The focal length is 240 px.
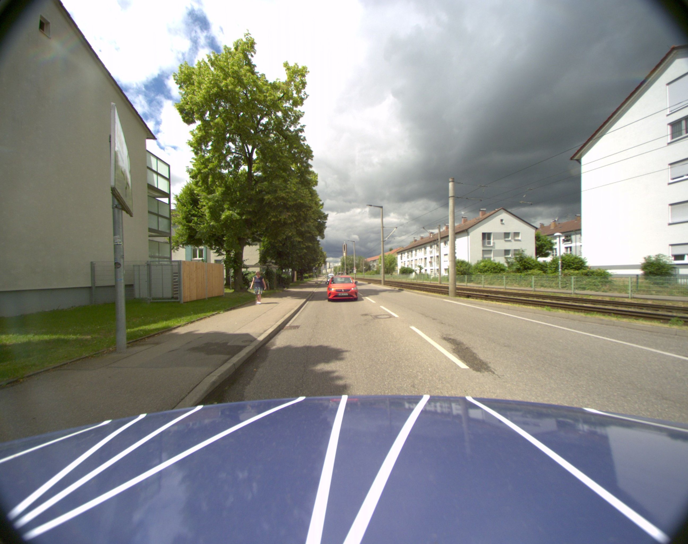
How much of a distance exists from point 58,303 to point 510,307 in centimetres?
1783

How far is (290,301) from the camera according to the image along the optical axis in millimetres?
14176

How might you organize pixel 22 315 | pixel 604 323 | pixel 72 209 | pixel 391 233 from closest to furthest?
pixel 604 323
pixel 22 315
pixel 72 209
pixel 391 233

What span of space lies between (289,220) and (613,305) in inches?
647

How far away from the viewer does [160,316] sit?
332 inches

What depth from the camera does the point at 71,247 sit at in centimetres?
972

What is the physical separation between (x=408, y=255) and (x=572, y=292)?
5606 centimetres

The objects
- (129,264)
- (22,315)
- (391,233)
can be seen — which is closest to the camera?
(22,315)

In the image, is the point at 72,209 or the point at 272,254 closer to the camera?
the point at 72,209

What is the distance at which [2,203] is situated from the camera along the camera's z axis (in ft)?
25.3

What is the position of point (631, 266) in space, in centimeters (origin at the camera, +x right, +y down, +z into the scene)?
(2181, -61, 1842)

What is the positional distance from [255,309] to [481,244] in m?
38.1

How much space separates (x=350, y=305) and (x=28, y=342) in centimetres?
1025

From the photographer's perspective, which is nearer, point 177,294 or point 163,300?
point 177,294

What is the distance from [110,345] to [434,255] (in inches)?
2103

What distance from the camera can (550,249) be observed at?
5168 cm

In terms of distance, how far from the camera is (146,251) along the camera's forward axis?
1361cm

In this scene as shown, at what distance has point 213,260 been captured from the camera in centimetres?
3497

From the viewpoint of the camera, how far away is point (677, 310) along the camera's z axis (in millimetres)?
8785

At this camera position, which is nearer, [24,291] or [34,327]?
[34,327]

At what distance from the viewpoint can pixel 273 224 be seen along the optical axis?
1684 cm

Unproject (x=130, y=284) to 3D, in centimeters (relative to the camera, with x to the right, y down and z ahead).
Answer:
(-1114, 52, 1254)

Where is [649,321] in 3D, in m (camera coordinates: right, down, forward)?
(8.85, 1.36, 7.03)
